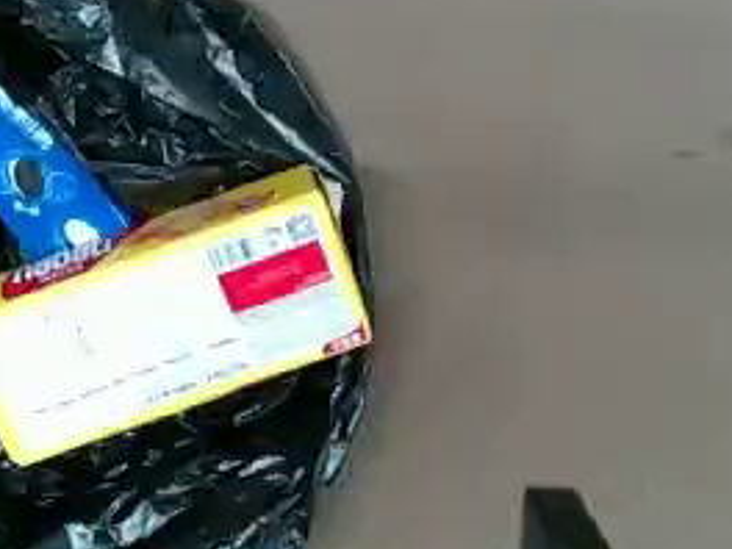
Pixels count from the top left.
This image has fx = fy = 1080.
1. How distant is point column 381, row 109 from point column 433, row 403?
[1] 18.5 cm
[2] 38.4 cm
[1] 18.5 cm
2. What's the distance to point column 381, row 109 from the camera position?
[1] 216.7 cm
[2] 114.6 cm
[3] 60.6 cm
[3] 60.6 cm
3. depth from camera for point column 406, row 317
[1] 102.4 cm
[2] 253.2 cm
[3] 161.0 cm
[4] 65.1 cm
[4] 65.1 cm
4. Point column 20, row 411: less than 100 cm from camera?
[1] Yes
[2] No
[1] Yes
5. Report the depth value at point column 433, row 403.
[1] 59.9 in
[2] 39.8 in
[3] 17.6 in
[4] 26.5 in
[4] 26.5 in
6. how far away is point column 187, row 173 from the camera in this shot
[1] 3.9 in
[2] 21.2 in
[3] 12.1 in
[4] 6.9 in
[2] 21.2 in
